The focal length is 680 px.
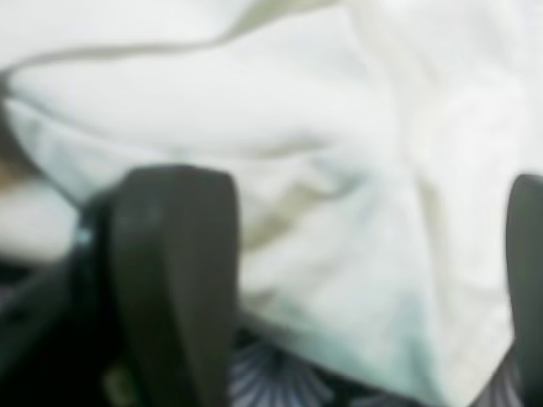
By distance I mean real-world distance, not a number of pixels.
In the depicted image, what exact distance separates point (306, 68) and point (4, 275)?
0.09 meters

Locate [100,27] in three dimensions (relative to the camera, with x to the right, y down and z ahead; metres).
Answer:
(-0.040, -0.041, 0.174)

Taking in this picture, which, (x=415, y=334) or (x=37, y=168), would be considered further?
(x=37, y=168)

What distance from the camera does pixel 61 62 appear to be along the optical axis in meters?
0.17

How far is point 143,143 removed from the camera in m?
0.16

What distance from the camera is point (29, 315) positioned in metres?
0.08

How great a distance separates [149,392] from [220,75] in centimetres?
10.1

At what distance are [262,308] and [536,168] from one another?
0.09 meters

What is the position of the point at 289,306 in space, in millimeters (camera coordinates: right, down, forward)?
(4, 23, 152)

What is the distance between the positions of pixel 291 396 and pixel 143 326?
0.10 metres

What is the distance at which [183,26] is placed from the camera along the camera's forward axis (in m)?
0.18

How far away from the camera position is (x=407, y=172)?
14.8cm

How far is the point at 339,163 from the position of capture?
0.502 feet

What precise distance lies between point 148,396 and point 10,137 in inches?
4.25

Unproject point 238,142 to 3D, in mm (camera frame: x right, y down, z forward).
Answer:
(-7, -14, 160)

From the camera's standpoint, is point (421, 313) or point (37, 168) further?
point (37, 168)

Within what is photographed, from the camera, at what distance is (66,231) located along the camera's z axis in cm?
17.2

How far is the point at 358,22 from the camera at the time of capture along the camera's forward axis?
0.556 ft

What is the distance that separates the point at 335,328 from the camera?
0.15 metres
